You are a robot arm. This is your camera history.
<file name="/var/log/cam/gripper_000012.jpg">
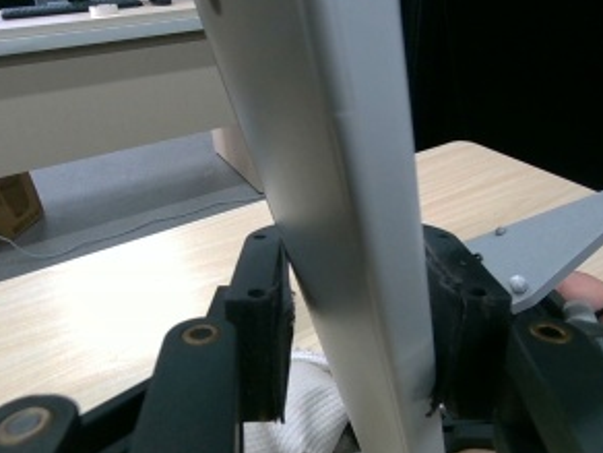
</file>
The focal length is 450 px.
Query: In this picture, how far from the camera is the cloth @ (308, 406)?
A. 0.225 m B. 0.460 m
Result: A
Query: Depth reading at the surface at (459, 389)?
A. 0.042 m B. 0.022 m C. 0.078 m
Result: C
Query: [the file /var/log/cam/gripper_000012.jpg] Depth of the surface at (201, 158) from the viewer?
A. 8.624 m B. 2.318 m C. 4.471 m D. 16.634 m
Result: B
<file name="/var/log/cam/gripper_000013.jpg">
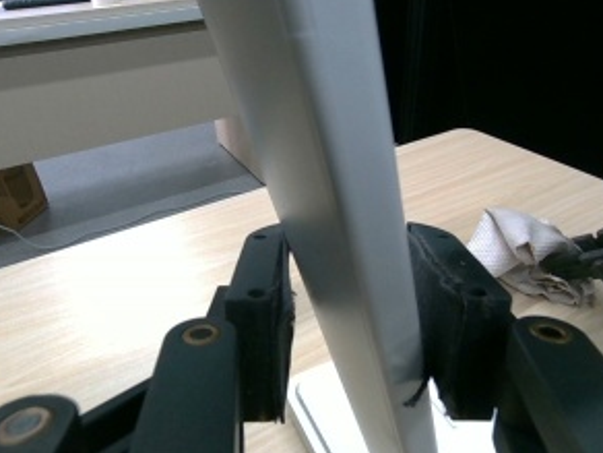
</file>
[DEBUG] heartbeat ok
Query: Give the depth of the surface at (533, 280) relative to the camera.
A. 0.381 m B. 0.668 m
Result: A
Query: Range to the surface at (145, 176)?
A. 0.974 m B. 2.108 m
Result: B
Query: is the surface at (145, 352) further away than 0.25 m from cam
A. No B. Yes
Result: B
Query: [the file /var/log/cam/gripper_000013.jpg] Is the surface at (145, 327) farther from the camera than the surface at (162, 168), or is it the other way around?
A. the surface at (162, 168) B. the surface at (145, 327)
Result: A
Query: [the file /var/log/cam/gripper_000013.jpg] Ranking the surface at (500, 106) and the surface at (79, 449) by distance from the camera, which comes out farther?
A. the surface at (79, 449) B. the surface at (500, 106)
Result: B
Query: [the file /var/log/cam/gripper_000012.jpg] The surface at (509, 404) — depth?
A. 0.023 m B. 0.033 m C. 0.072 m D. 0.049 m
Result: C
